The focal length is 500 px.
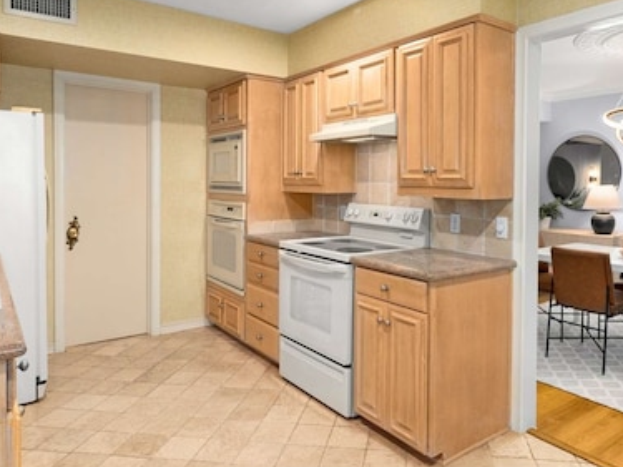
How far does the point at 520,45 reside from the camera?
246 cm

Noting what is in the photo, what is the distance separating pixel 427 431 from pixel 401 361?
327 mm

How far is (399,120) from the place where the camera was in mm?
2802

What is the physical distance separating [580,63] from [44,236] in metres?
4.70

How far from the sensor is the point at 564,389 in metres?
3.17

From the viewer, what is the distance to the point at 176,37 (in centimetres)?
350

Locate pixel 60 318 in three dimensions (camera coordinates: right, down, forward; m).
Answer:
(-1.86, 0.62, 4.12)

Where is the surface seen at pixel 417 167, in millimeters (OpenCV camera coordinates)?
(591, -369, 2707)

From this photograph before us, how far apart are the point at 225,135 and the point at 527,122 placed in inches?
98.9

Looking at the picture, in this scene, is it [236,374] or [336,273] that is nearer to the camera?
[336,273]

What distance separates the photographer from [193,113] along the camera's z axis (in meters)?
4.47

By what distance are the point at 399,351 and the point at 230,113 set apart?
8.17ft

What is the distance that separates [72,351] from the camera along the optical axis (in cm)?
413

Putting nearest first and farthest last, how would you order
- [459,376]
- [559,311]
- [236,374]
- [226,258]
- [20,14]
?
[459,376] → [20,14] → [236,374] → [226,258] → [559,311]

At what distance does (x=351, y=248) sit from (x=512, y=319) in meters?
1.10

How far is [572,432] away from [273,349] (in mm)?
1933

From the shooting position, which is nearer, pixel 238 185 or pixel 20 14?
pixel 20 14

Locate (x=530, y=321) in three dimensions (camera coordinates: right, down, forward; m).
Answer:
(1.17, 0.47, 2.61)

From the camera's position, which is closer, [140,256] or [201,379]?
[201,379]

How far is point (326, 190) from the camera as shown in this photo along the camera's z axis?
11.9 ft

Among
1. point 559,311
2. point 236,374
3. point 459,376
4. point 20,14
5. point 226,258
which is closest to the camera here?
point 459,376

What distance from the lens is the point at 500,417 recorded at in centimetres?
263

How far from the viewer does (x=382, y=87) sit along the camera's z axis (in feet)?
9.65
